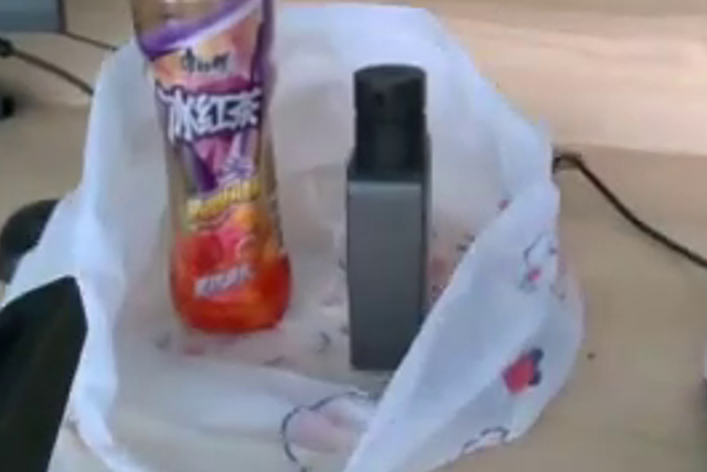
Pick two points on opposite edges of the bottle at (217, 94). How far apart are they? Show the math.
Actual span ≈ 5.2 cm
Edges: (156, 99), (268, 91)
Span in the image = √((268 - 156)² + (99 - 91)²) = 112 px
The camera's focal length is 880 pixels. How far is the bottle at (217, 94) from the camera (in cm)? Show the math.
Depth = focal length × actual span / span in the image = 880 × 5.2 / 112 = 40.9 cm
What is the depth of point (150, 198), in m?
0.47
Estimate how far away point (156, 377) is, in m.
0.43
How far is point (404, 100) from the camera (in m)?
0.39
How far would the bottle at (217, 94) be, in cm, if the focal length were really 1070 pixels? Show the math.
Depth = focal length × actual span / span in the image = 1070 × 5.2 / 112 = 49.7 cm
